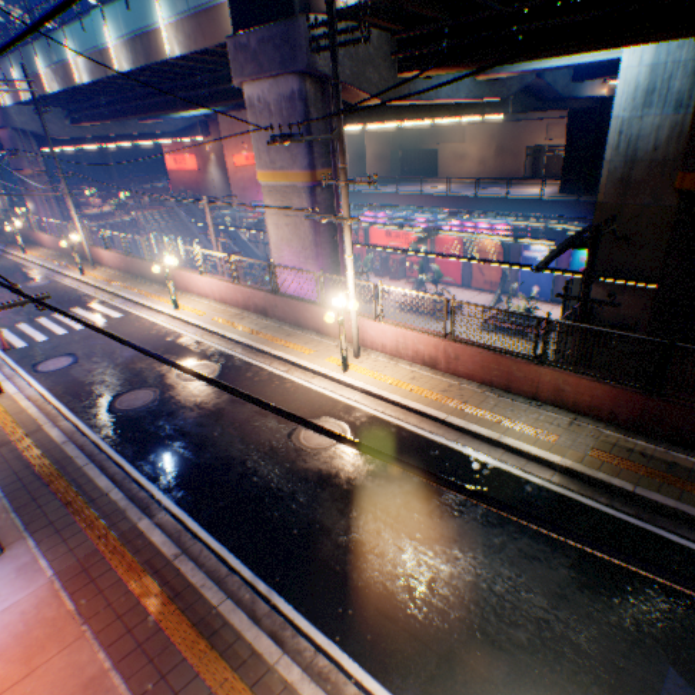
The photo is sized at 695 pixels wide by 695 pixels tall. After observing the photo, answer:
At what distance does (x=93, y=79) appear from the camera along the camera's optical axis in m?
25.8

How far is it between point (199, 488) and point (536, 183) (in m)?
50.9

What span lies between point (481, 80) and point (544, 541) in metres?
21.8

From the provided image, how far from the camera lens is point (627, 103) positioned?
56.7 ft

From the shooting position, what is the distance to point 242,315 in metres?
18.8

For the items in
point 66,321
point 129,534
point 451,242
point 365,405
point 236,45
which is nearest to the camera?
point 129,534

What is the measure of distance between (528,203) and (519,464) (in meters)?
27.8

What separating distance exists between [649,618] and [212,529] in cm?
739

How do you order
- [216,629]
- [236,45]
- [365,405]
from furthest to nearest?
[236,45] > [365,405] > [216,629]

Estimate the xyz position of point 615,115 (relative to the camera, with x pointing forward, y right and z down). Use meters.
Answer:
(17.63, 10.05, -8.58)

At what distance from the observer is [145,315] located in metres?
20.4

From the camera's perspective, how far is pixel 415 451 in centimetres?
1025

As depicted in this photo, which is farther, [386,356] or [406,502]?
[386,356]

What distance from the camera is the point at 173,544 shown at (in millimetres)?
8051

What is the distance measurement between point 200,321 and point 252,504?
1105 cm

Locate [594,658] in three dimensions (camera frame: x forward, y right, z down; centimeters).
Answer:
(582, 338, 426)

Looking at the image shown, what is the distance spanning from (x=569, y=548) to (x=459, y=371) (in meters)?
5.86

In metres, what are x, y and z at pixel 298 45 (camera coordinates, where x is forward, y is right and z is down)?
(14.62, -1.45, -8.99)

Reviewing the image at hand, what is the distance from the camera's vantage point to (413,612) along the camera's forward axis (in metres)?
6.66

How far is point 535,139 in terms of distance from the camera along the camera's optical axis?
5046 cm

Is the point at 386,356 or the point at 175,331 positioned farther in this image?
the point at 175,331

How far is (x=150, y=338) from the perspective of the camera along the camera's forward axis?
1787 cm

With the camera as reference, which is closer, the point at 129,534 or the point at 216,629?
the point at 216,629
